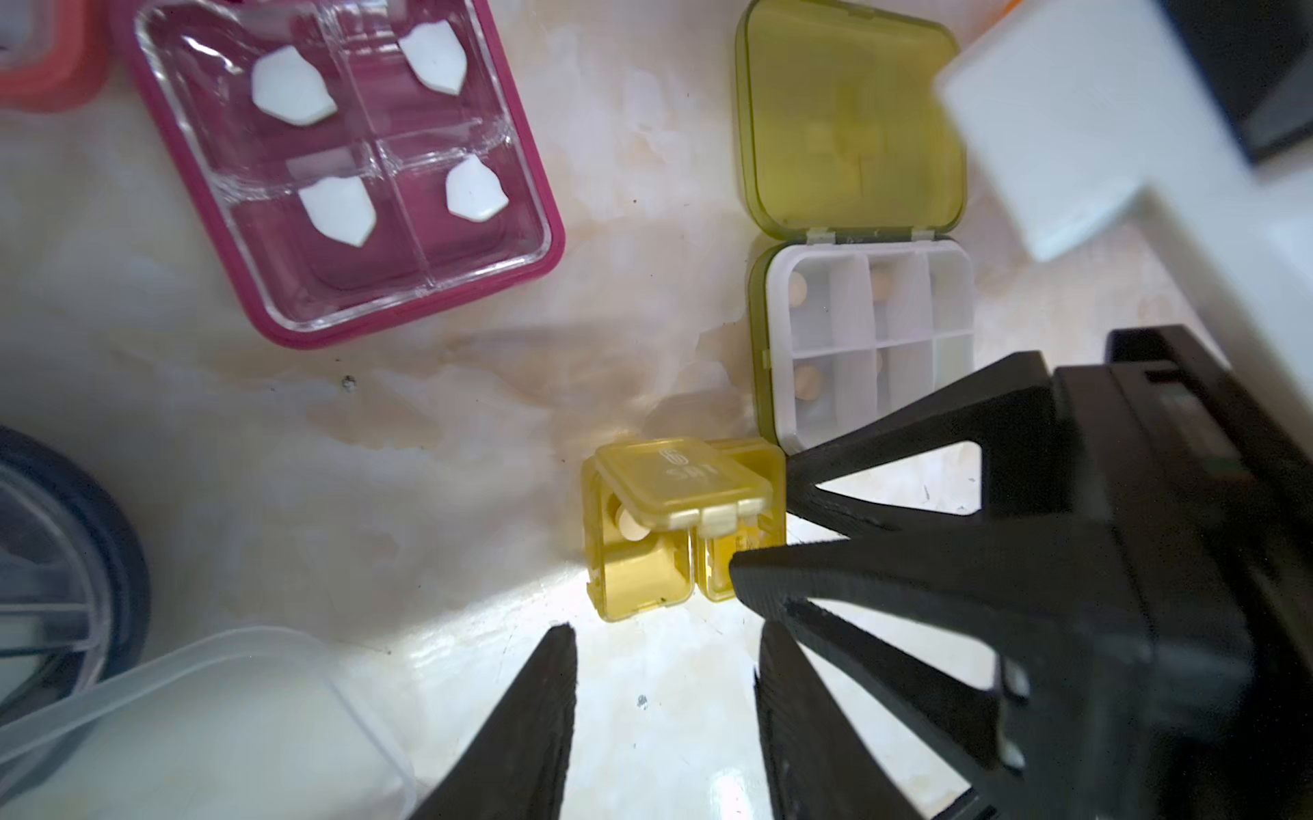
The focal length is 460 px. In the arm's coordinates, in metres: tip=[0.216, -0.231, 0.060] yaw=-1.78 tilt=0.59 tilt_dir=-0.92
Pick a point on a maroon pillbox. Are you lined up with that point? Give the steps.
Maroon pillbox: pixel (340, 178)
Going straight down, the gripper lands at: (619, 602)
Gap right in the image ~ -0.060 m
Gap up in the image ~ 0.097 m
Image right, in the arm's axes = (cos(yaw), sin(yaw)) = (cos(-1.78), sin(-1.78)) = (-0.208, -0.978)
Image up, in the arm's axes = (-sin(yaw), cos(yaw)) = (0.978, -0.208)
Move = gap right * image right + gap up * image up = -0.060 * (-0.208, -0.978) + 0.097 * (0.978, -0.208) = (0.107, 0.039) m
Target = tip + move = (0.216, -0.231) + (0.107, 0.039) = (0.323, -0.192) m
Length of the move = sqrt(0.107**2 + 0.039**2) = 0.114 m
Lined up (within 0.02 m)? 0.114 >= 0.02, so no
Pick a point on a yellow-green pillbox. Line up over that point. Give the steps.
Yellow-green pillbox: pixel (866, 340)
Going straight down, the gripper lands at: (619, 602)
Gap right in the image ~ 0.101 m
Gap up in the image ~ 0.067 m
Image right, in the arm's axes = (cos(yaw), sin(yaw)) = (cos(-1.78), sin(-1.78)) = (-0.208, -0.978)
Image up, in the arm's axes = (-sin(yaw), cos(yaw)) = (0.978, -0.208)
Move = gap right * image right + gap up * image up = 0.101 * (-0.208, -0.978) + 0.067 * (0.978, -0.208) = (0.045, -0.113) m
Target = tip + move = (0.216, -0.231) + (0.045, -0.113) = (0.261, -0.344) m
Length of the move = sqrt(0.045**2 + (-0.113)**2) = 0.122 m
Lined up to begin with (within 0.02 m)? 0.122 >= 0.02, so no
